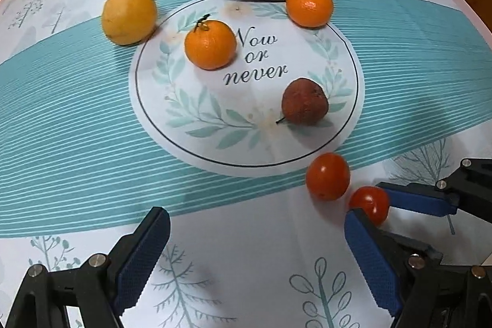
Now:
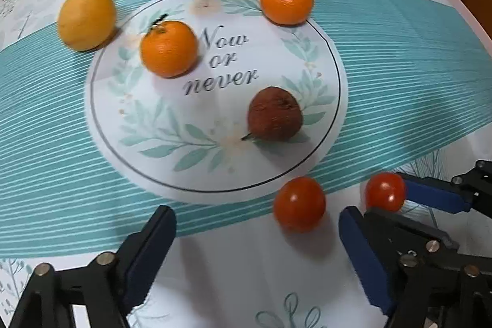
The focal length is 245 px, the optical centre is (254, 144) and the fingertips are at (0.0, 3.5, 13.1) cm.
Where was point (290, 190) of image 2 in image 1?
[320, 163]
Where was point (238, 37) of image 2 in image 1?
[268, 37]
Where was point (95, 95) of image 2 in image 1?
[140, 84]
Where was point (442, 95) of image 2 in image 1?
[449, 90]
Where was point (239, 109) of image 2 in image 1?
[273, 98]
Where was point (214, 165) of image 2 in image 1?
[253, 144]
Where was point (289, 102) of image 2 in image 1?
[317, 91]
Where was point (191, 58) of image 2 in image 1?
[230, 53]
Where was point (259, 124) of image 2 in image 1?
[293, 108]
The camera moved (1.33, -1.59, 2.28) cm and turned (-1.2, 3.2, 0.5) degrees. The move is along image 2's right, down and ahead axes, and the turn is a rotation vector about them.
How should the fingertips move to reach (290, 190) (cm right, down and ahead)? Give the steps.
Match in image 1: (320, 163)
Lens distortion: small
Without the rotation = (320, 163) rotated by (1.2, -3.2, -0.5) degrees = (306, 157)
Disparity in y = 157 - 190 = -33 px
Pixels from centre = 157 - 144 = 13 px
Depth = (focal length * move down - pixels from centre * move ahead) / disparity = (245 * (-1.59) - 13 * 2.28) / (-33) = (-389.55 - 29.64) / (-33) = -419.19 / (-33) = 12.7 cm
Right of the camera = (x - centre x) * depth / focal length = (290 - 254) * 12.7 / 245 = 1.9 cm
Down from the camera = (y - centre y) * depth / focal length = (190 - 144) * 12.7 / 245 = 2.4 cm
From the fingertips = (right, down, depth) - fingertips = (1.9, 2.4, 12.7) - (0.0, 3.5, 13.1) = (1.9, -1.1, -0.4) cm
Between the fingers? maybe
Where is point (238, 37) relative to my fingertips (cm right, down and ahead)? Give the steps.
Match in image 1: (268, 37)
Lens distortion: too large to triangulate
Depth ≈ 18.0 cm
Right of the camera ≈ -1.2 cm
Down from the camera ≈ -8.5 cm
From the fingertips = (right, down, depth) - fingertips = (-1.2, -8.5, 18.0) - (0.0, 3.5, 13.1) = (-1.2, -12.0, 4.9) cm
Between the fingers? no
